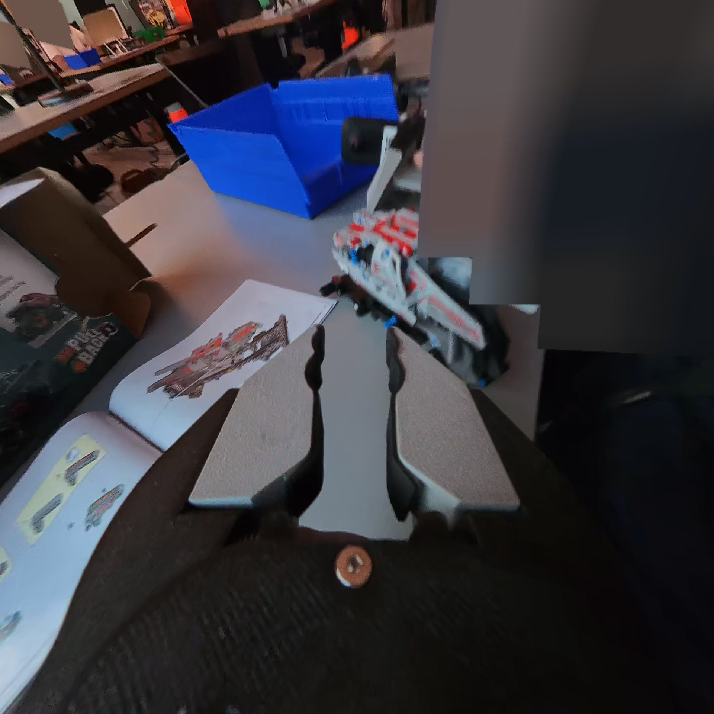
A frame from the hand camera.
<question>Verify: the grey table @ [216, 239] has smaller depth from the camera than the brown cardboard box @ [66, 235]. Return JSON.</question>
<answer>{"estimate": false}</answer>
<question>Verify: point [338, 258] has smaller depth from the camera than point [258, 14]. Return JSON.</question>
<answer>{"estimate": true}</answer>
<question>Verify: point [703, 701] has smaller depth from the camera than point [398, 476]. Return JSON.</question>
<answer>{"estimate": false}</answer>
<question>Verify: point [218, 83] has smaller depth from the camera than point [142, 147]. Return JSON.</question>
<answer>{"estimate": true}</answer>
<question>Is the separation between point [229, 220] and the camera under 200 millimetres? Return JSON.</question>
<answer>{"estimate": false}</answer>
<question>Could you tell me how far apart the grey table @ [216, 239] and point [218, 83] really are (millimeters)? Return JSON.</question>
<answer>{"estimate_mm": 547}</answer>
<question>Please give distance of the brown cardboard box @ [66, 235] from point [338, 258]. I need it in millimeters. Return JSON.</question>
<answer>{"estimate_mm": 278}</answer>
